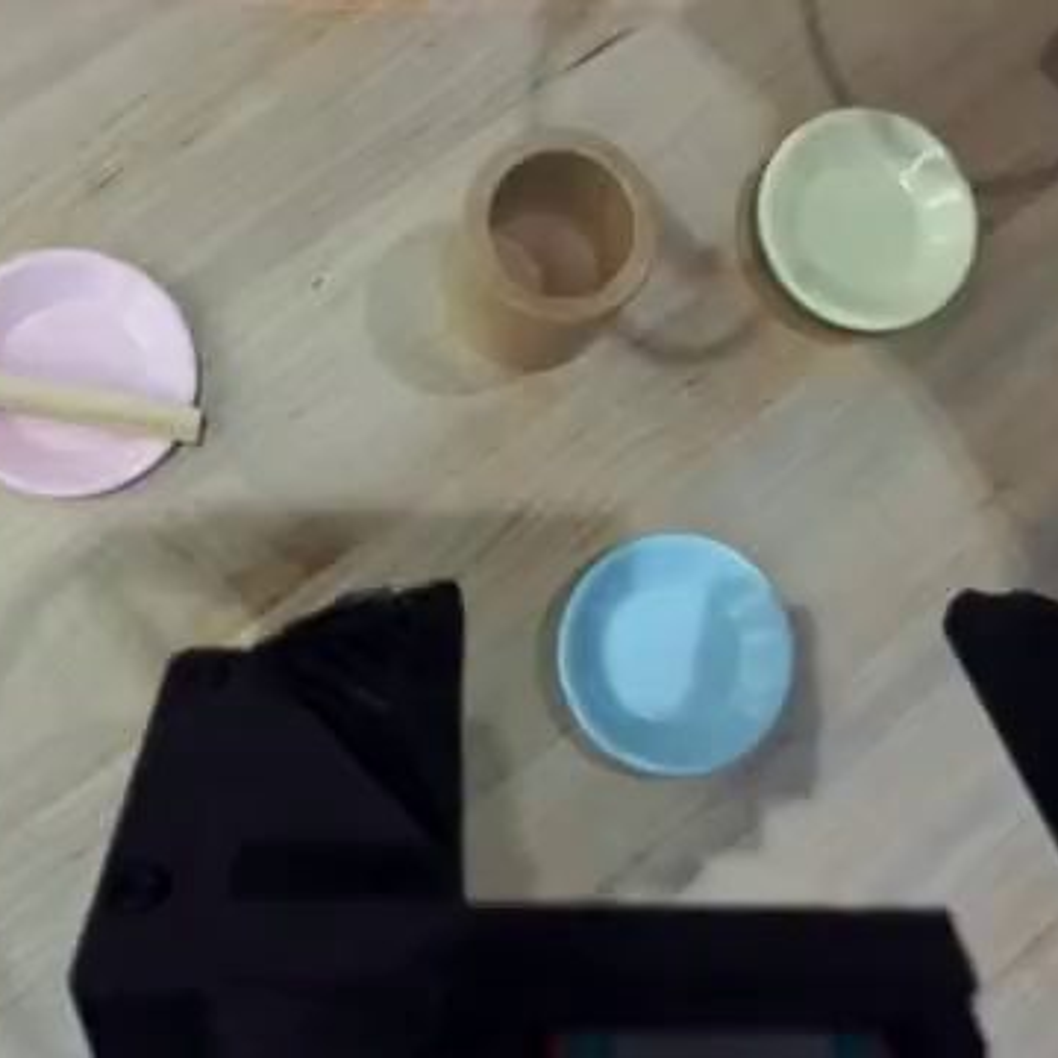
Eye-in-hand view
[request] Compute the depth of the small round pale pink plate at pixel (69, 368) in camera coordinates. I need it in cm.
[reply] It's roughly 34.1 cm from the lens.
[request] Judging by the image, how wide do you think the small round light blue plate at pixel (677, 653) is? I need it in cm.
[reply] 8.0 cm wide.
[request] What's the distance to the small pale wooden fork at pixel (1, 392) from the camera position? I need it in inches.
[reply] 12.9 in.
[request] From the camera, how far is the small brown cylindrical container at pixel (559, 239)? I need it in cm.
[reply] Close to 35.9 cm.
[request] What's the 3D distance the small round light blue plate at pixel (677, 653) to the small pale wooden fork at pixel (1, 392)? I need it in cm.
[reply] Just about 23.0 cm.
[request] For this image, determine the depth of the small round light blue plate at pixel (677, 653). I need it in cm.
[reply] 35.8 cm.
